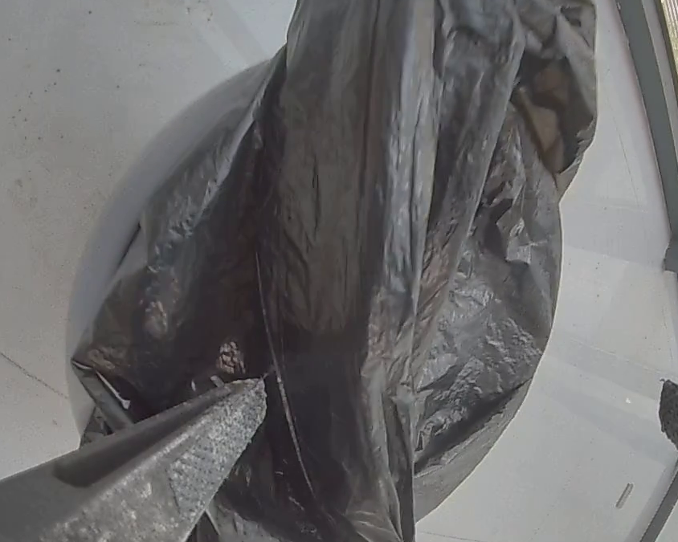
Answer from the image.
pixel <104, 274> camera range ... 32.9 cm
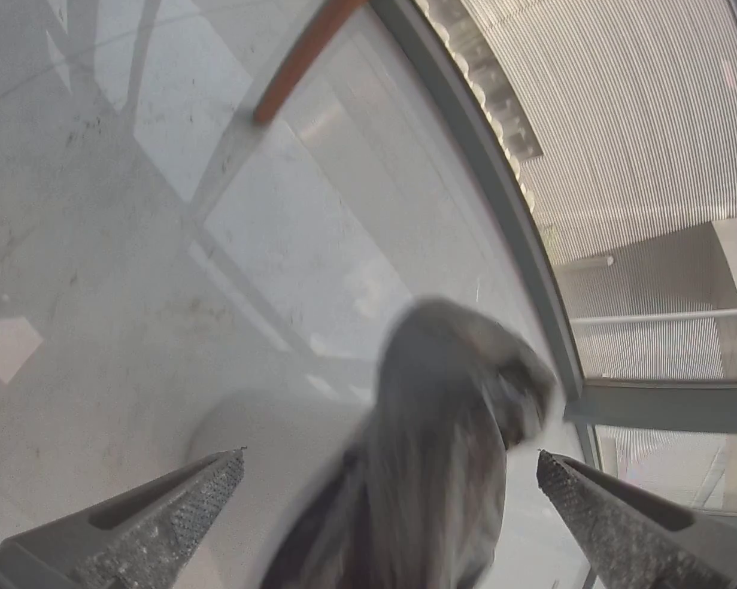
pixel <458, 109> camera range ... 61.5 cm
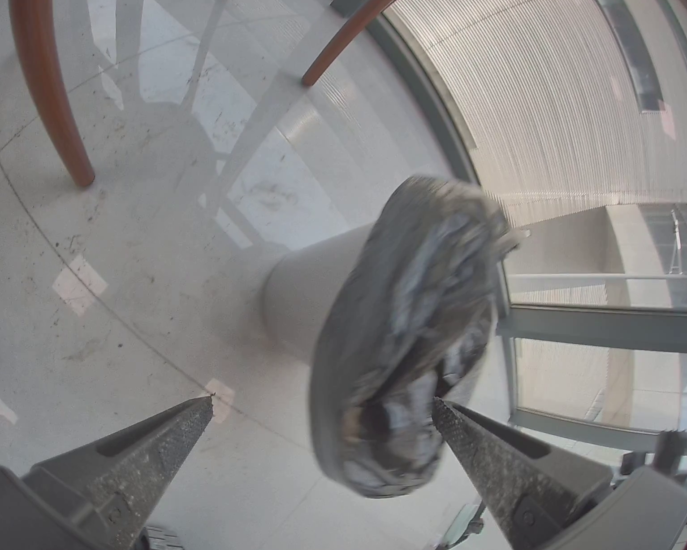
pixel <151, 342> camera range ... 22.9 cm
